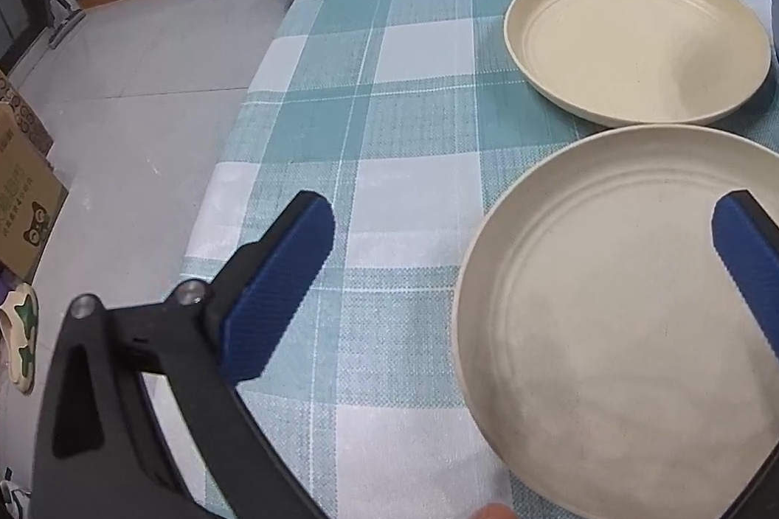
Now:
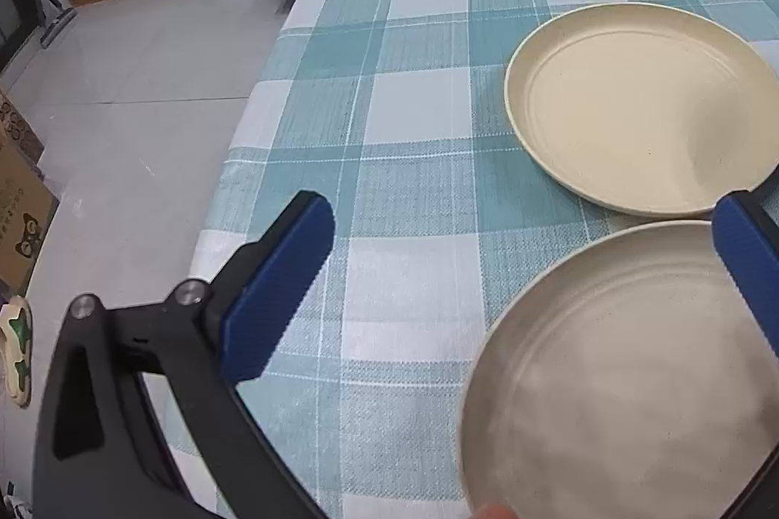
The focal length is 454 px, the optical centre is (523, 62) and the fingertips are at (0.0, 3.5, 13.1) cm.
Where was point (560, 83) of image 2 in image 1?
[556, 27]
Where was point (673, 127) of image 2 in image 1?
[660, 61]
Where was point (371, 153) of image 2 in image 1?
[380, 90]
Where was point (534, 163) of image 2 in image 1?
[532, 91]
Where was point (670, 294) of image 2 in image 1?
[659, 197]
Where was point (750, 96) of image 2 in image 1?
[733, 35]
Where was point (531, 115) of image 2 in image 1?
[528, 52]
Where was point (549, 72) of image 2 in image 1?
[546, 18]
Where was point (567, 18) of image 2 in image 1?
out of view
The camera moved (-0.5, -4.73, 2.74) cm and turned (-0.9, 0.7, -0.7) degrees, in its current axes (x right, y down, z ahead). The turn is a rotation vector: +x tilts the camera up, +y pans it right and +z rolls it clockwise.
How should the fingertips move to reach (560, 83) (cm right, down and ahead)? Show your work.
Same point in image 1: (556, 27)
Lens distortion: small
Corrected for the turn = (556, 27) rotated by (0.9, -0.7, 0.7) degrees = (551, 20)
Shift in y = 20 - 83 = -63 px
Pixels from centre = 20 - 62 = -42 px
Depth = (focal length × move down - pixels from centre × move ahead) / shift = (454 × (-4.73) - (-42) × 2.74) / (-63) = (-2147.42 - (-115.08)) / (-63) = -2032.34 / (-63) = 32.3 cm
Right of the camera = (x - centre x) × depth / focal length = (560 - 523) × 32.3 / 454 = 2.6 cm
Down from the camera = (y - centre y) × depth / focal length = (83 - 62) × 32.3 / 454 = 1.5 cm
Offset = (right, down, depth) - fingertips = (2.6, 1.5, 32.3) - (0.0, 3.5, 13.1) = (2.6, -2.0, 19.2) cm
Between the fingers? no
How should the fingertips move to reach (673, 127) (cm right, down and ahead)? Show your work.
Same point in image 1: (660, 61)
Lens distortion: small
Corrected for the turn = (660, 61) rotated by (0.9, -0.7, 0.7) degrees = (654, 56)
Shift in y = 56 - 127 = -71 px
Pixels from centre = 56 - 62 = -6 px
Depth = (focal length × move down - pixels from centre × move ahead) / shift = (454 × (-4.73) - (-6) × 2.74) / (-71) = (-2147.42 - (-16.44)) / (-71) = -2130.98 / (-71) = 30.0 cm
Right of the camera ≈ 10.4 cm
Down from the camera ≈ 4.5 cm
Offset = (right, down, depth) - fingertips = (10.4, 4.5, 30.0) - (0.0, 3.5, 13.1) = (10.4, 1.0, 16.9) cm
Between the fingers? no
